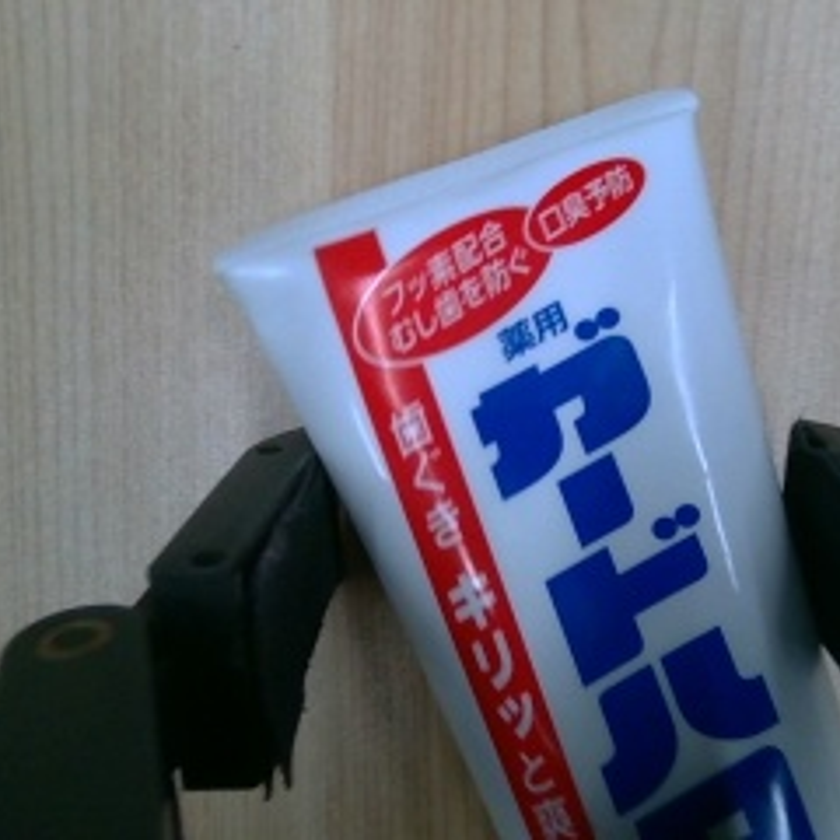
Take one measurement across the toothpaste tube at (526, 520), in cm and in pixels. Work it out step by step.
Physical span ~ 4.2 cm
Edge pixels: (377, 556), (772, 462)
Span in pixels = sqrt((772 - 377)**2 + (556 - 462)**2) = 406 px
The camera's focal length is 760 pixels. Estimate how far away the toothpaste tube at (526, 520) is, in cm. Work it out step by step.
Depth = focal length * physical span / span in pixels = 760 * 4.2 / 406 = 7.9 cm
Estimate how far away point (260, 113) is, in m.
0.10
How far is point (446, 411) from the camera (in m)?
0.07
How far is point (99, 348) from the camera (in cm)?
10.2
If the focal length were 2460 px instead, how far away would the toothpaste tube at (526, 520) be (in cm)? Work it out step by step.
Depth = focal length * physical span / span in pixels = 2460 * 4.2 / 406 = 25.4 cm
